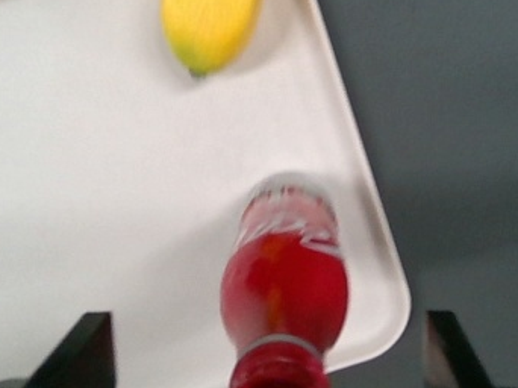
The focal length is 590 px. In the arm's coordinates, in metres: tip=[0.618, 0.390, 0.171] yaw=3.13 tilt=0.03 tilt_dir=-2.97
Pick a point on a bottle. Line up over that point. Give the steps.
Bottle: at (285, 325)
Where the gripper would land: (271, 210)
Offset right in the image: about 0.005 m
Offset up in the image: about -0.023 m
Image right, in the arm's axes = (cos(yaw), sin(yaw)) = (cos(3.13), sin(3.13)) = (-1.000, 0.012)
Image up, in the arm's axes = (-sin(yaw), cos(yaw)) = (-0.012, -1.000)
Move = offset right * image right + offset up * image up = 0.005 * (-1.000, 0.012) + (-0.023) * (-0.012, -1.000) = (-0.005, 0.023) m
Goal = tip + move = (0.618, 0.390) + (-0.005, 0.023) = (0.613, 0.413) m
Distance to move = sqrt((-0.005)^2 + 0.023^2) = 0.024 m
Lined up already (within 0.02 m)? 0.024 >= 0.02, so no
